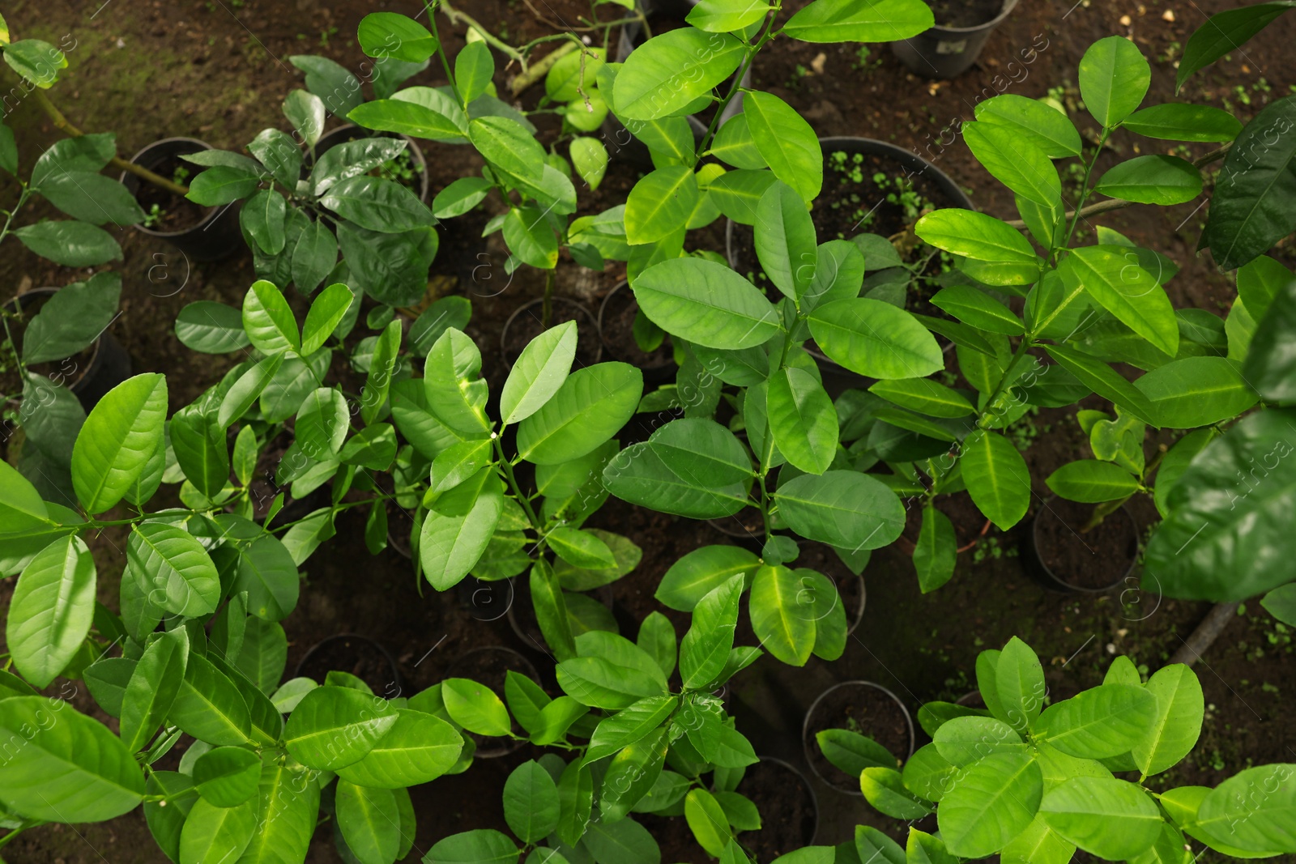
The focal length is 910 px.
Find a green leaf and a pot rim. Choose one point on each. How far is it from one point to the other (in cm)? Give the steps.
Green leaf: at (684, 470), depth: about 57.9 cm
Pot rim: at (816, 705), depth: about 98.0 cm
Difference in the image plane: about 31.3 cm
Depth difference = 98.0 - 57.9 = 40.1 cm
Total distance = sqrt(difference in the image plane^2 + depth difference^2) = sqrt(31.3^2 + 40.1^2) = 50.9 cm
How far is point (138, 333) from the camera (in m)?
1.163
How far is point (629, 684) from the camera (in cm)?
58.6
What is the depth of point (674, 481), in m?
0.599
